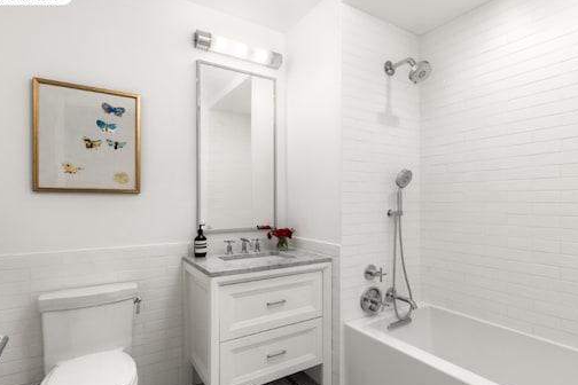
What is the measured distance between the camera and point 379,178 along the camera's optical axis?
2202 mm

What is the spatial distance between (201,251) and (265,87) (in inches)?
52.2

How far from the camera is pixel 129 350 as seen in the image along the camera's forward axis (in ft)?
6.19

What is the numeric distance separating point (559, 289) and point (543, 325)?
23 cm

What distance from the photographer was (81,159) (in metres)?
2.00

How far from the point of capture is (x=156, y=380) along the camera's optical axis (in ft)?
6.93

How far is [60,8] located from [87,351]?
1890 millimetres

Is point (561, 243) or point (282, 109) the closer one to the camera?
point (561, 243)

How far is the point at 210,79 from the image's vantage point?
2382 millimetres

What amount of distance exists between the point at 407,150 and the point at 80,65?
2.12 metres

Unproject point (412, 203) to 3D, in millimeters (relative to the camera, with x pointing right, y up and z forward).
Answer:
(920, -82, 2370)

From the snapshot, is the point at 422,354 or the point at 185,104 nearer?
the point at 422,354

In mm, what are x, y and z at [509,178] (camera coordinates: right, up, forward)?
(1316, 85, 1860)

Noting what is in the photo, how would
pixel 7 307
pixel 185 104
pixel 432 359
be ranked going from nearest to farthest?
pixel 432 359, pixel 7 307, pixel 185 104

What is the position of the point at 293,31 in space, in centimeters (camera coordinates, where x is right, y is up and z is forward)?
(4, 125, 263)

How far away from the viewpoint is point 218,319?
5.72 ft

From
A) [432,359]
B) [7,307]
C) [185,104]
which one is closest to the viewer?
[432,359]

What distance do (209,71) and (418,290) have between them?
2.18 meters

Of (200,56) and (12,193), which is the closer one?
(12,193)

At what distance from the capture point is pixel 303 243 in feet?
7.89

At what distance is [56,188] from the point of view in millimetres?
1928

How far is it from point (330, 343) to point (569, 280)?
139cm

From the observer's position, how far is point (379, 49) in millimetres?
2246
